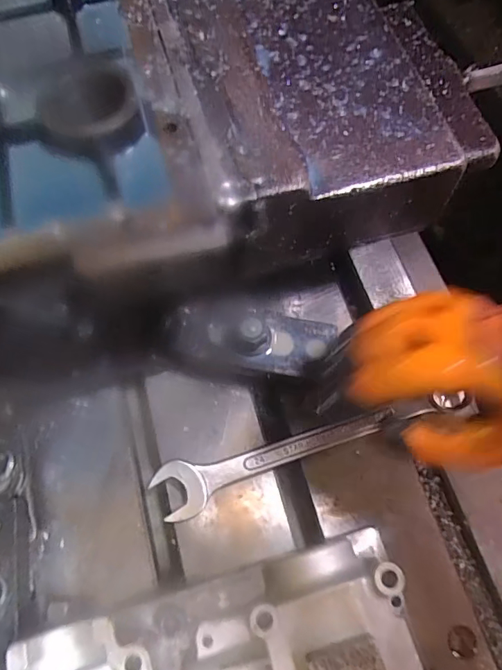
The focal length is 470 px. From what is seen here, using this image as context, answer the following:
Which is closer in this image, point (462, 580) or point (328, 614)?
point (328, 614)

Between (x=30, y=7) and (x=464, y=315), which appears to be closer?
(x=464, y=315)

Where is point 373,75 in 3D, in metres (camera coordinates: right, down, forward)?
(0.081, -0.173, 0.310)

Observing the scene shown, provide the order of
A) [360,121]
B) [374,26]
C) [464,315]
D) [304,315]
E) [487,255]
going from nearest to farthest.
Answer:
[464,315] < [360,121] < [374,26] < [304,315] < [487,255]

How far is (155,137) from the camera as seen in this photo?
26.2 cm

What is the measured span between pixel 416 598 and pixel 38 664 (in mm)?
255

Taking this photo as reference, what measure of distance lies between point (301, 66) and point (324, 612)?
1.149ft

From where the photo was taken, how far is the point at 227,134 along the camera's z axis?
0.27m

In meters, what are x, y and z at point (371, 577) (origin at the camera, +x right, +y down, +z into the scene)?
(0.076, 0.153, 0.294)

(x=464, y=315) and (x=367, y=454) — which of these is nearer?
(x=464, y=315)

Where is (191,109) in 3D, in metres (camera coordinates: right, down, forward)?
(-0.035, -0.133, 0.276)

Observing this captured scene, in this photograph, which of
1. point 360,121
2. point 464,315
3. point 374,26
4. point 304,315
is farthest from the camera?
point 304,315

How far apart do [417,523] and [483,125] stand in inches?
12.01

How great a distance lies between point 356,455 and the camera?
1.231ft

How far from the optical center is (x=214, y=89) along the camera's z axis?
28.6 cm

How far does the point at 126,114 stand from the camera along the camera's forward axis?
0.26 metres

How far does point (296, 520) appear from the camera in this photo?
361 millimetres

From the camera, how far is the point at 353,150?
28.6cm

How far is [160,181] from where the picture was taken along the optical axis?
25.5 cm

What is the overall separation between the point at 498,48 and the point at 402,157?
0.40 metres

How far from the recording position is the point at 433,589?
1.129ft

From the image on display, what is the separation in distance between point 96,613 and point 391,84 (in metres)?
0.41

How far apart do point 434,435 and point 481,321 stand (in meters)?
0.07
